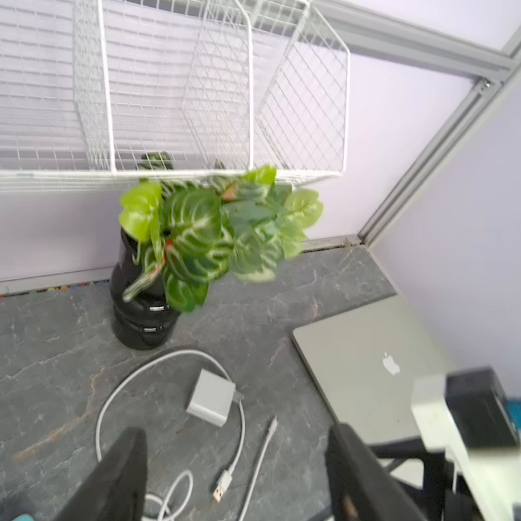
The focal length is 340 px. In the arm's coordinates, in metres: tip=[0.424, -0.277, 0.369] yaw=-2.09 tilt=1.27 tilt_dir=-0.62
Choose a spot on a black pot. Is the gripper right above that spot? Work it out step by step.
Black pot: at (143, 325)
Spot straight below the gripper: below the image
Error right in the image ≈ -0.021 m
Error up in the image ≈ 0.210 m
Image right, in the arm's axes = (cos(yaw), sin(yaw)) = (cos(-2.09), sin(-2.09)) = (-0.496, -0.868)
Image up, in the arm's axes = (-sin(yaw), cos(yaw)) = (0.868, -0.496)
Move = error right · image right + error up · image up = -0.021 · (-0.496, -0.868) + 0.210 · (0.868, -0.496) = (0.193, -0.086) m
Goal = tip + move = (0.424, -0.277) + (0.193, -0.086) = (0.617, -0.363) m
Distance to move = √(0.193² + (-0.086)²) = 0.211 m
Lined up (within 0.02 m)? 0.211 ≥ 0.02, so no
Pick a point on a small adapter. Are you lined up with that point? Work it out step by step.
Small adapter: at (211, 401)
Spot straight below the gripper: below the image
Error right in the image ≈ 0.081 m
Error up in the image ≈ 0.150 m
Image right, in the arm's axes = (cos(yaw), sin(yaw)) = (cos(-2.09), sin(-2.09)) = (-0.496, -0.868)
Image up, in the arm's axes = (-sin(yaw), cos(yaw)) = (0.868, -0.496)
Move = error right · image right + error up · image up = 0.081 · (-0.496, -0.868) + 0.150 · (0.868, -0.496) = (0.090, -0.145) m
Goal = tip + move = (0.424, -0.277) + (0.090, -0.145) = (0.514, -0.422) m
Distance to move = √(0.090² + (-0.145)²) = 0.171 m
Lined up (within 0.02 m)? 0.171 ≥ 0.02, so no
